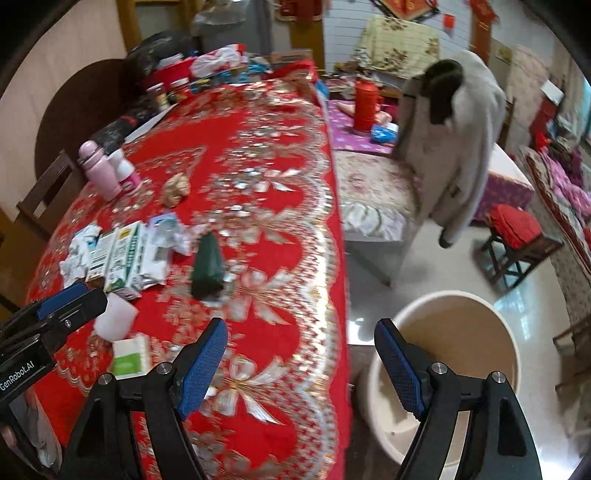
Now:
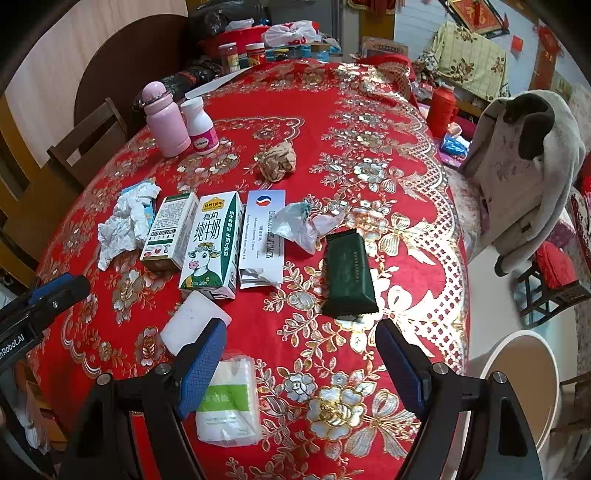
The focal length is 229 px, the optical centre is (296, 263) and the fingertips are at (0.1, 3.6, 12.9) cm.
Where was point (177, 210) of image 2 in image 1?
[107, 242]
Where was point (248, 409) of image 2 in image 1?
[142, 371]
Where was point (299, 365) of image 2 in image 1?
[177, 338]
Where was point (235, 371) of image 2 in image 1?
[135, 344]
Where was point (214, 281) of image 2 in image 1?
[121, 284]
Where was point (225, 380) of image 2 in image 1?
[129, 352]
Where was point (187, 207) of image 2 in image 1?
[113, 238]
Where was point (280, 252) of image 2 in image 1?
[163, 258]
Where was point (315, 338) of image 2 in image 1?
[187, 316]
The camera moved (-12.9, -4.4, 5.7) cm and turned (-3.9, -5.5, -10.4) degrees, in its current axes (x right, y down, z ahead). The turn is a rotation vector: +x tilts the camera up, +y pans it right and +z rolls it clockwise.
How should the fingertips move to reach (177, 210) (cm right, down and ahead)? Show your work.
Same point in image 1: (107, 242)
Lens distortion: too large to triangulate
Depth ~ 25.8 cm
Right of the camera ~ -15.3 cm
Down from the camera ~ -6.8 cm
Offset = (right, down, depth) - fingertips = (-15.3, -6.8, 25.8) - (0.1, 3.6, 12.9) = (-15.4, -10.4, 12.9) cm
Is that point where the fingertips would close? no
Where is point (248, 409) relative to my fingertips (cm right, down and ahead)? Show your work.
Same point in image 1: (142, 371)
Lens distortion: too large to triangulate
Depth ~ 15.4 cm
Right of the camera ~ -3.9 cm
Down from the camera ~ 11.8 cm
Offset = (right, down, depth) - fingertips = (-3.9, 11.8, 15.4) - (0.1, 3.6, 12.9) = (-4.0, 8.2, 2.5) cm
Is that point where the fingertips would close? no
